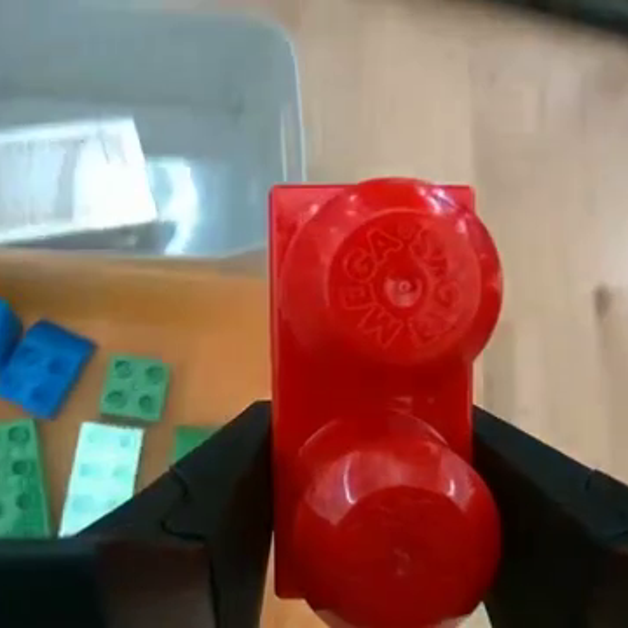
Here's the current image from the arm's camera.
What's the grasp width for the blue brick near <35, 381> (millimetres)? Tell me briefly. To grasp the blue brick near <35, 381>, the gripper must open about 34 millimetres.
How far back from the lens is the blue brick near <35, 381> (millimetres)? Tell me briefly. Seen from the camera, the blue brick near <35, 381> lies at a depth of 285 millimetres.
